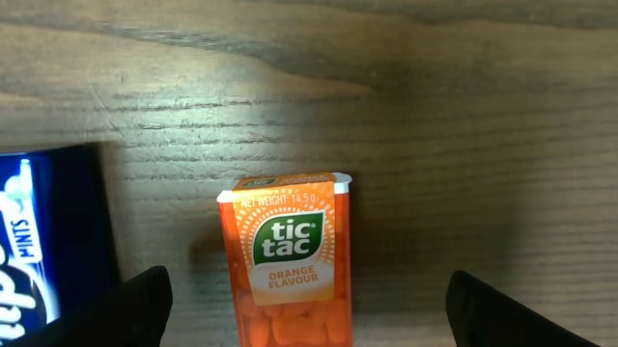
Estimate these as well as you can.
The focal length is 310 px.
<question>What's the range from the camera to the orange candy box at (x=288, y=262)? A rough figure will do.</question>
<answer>~9 centimeters</answer>
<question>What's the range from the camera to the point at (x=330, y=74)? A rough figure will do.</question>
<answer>~10 centimeters</answer>
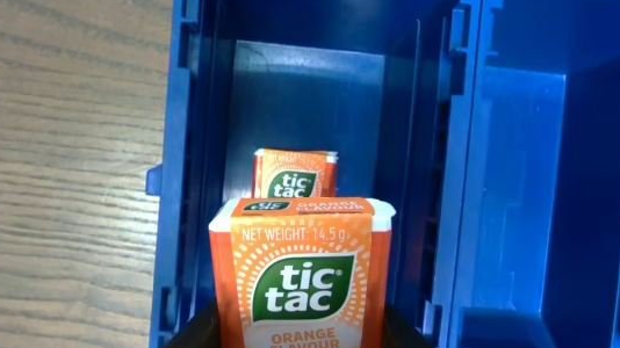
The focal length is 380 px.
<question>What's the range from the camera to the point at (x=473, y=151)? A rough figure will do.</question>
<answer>~12 centimeters</answer>
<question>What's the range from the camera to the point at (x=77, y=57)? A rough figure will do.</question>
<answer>~19 centimeters</answer>
